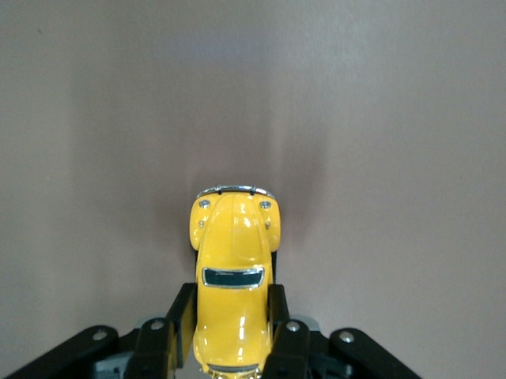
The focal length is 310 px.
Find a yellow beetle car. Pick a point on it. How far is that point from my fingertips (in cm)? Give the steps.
Where the fingertips would meet: at (234, 302), depth ≈ 16.4 cm
Yellow beetle car: at (234, 219), depth ≈ 14.5 cm
Ahead = object depth − fingertip depth = 14.5 − 16.4 = -1.9 cm
Right of the fingertips ≈ 0.1 cm
Down from the fingertips ≈ -4.6 cm
Total distance = √(ahead² + right² + down²) = √((-1.9)² + 0.1² + (-4.6)²) = 5.0 cm
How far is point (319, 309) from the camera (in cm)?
17.8
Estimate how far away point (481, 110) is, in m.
0.161
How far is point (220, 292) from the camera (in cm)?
14.1
